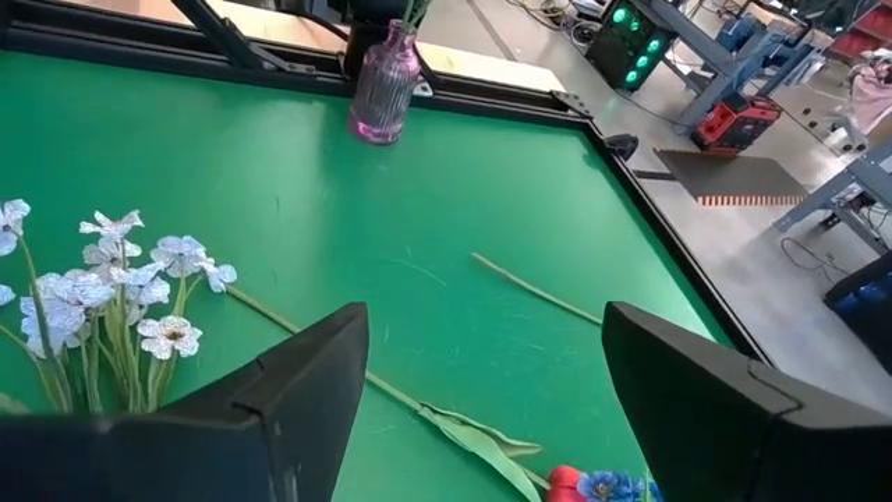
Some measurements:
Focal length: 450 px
Is the white blossom at 172,335 within a radius of 200 mm around the gripper fingertips? Return a boolean.
Answer:
false
